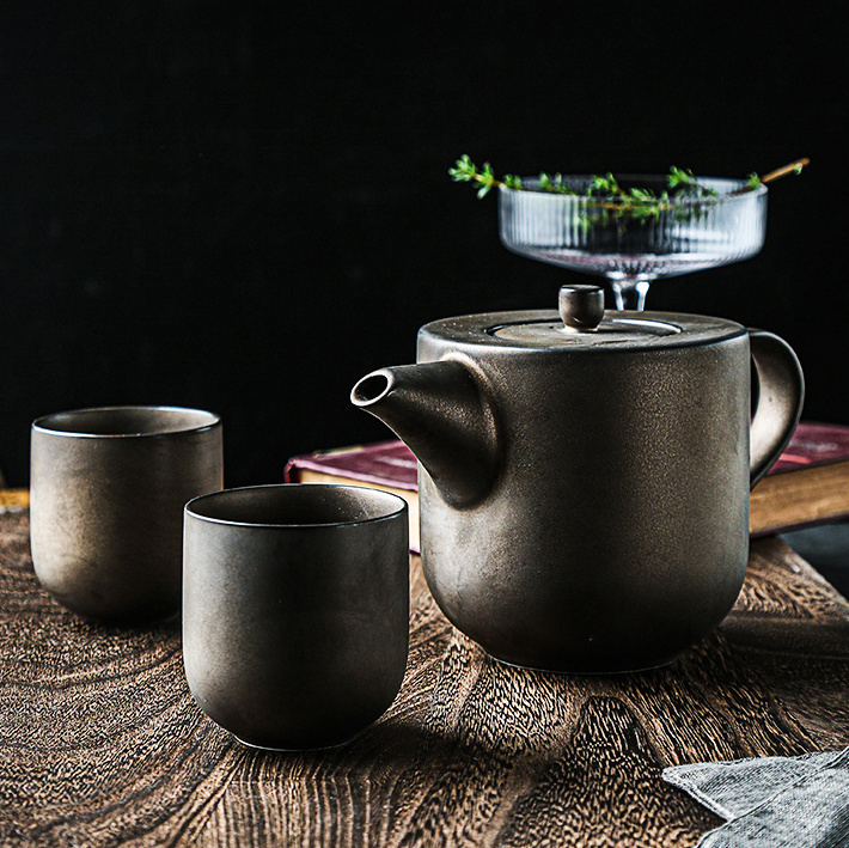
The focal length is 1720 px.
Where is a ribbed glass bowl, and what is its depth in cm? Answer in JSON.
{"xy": [630, 235], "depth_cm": 79.5}
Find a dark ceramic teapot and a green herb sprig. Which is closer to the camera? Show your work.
Dark ceramic teapot: pixel (588, 473), depth ~ 55.6 cm
Green herb sprig: pixel (610, 189), depth ~ 81.9 cm
Compare the depths: 55.6 < 81.9
Closer: dark ceramic teapot
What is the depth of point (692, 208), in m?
0.790
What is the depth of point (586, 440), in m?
0.555
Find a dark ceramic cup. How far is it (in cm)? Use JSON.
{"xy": [295, 611], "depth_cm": 51.5}
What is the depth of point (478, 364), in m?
0.563
